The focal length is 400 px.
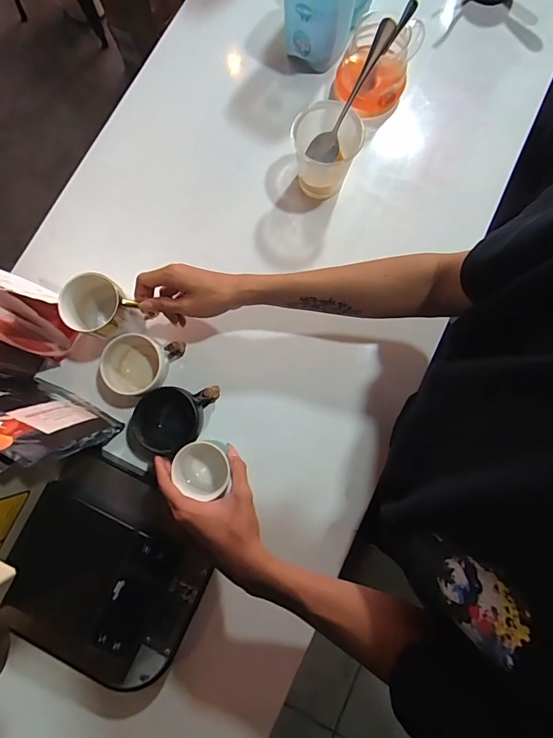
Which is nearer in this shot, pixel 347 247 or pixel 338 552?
pixel 338 552

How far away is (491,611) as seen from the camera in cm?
27.1

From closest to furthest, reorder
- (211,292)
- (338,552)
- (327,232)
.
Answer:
(211,292) < (338,552) < (327,232)

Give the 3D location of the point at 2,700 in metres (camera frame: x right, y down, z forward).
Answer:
(-0.311, 0.373, 0.495)

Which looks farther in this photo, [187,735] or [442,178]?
[442,178]

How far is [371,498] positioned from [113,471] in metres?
0.321

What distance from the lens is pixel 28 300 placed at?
0.433m

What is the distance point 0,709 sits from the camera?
0.496 metres

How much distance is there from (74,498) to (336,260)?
451mm

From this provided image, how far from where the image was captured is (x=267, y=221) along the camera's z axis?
1.832 feet

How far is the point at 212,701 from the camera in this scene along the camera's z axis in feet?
1.642

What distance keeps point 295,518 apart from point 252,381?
178mm

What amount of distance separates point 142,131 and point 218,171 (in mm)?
118

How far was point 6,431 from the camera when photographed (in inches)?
14.86

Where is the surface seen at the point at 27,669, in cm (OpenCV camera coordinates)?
(-28.3, 33.8, 49.1)

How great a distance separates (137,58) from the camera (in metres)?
1.514

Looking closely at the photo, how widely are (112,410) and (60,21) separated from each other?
179.5cm

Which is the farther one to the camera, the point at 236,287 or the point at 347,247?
the point at 347,247

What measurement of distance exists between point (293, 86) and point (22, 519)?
0.678 m

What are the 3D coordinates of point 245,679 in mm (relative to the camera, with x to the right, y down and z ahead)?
(-36, 359, 506)

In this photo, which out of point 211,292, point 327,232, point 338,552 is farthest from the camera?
point 327,232

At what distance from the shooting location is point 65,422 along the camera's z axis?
1.429 feet

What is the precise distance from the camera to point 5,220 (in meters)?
1.472
